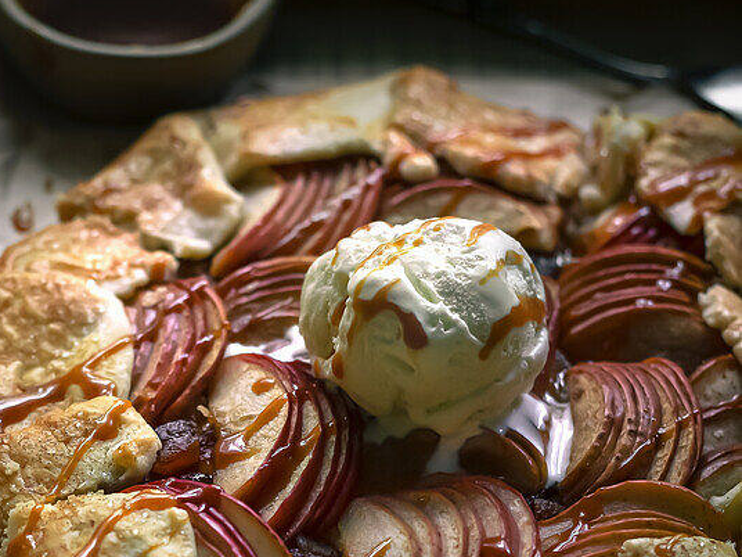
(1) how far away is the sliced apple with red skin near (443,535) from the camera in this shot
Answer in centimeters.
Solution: Maybe 51.4 cm.
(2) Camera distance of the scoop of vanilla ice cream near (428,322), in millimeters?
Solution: 515 mm from the camera.
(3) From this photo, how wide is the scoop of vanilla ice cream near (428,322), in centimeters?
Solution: 5.9 cm wide.
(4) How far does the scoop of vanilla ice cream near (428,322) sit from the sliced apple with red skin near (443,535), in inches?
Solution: Around 2.0 in.
